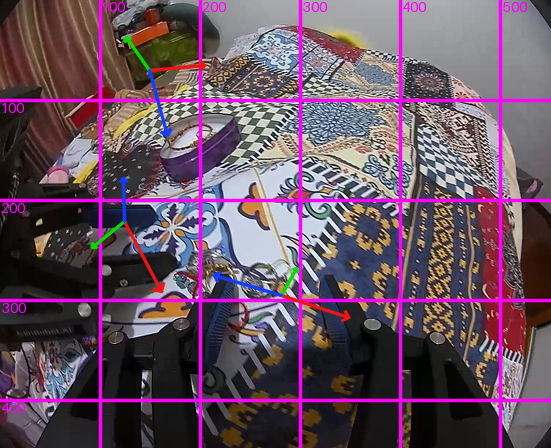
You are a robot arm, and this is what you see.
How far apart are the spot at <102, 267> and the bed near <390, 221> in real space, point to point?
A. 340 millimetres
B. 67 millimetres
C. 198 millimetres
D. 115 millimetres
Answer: C
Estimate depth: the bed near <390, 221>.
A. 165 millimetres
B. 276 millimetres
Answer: A
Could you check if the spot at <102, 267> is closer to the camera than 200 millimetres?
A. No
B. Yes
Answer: B
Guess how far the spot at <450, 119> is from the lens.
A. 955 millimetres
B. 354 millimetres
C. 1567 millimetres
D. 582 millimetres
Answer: B
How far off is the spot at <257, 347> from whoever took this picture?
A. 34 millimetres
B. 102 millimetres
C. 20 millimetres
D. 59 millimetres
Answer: B
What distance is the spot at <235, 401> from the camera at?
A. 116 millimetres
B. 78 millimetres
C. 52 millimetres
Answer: B
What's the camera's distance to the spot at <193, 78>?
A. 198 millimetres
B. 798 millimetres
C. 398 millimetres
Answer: B
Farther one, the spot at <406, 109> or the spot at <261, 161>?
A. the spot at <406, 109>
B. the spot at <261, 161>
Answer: A
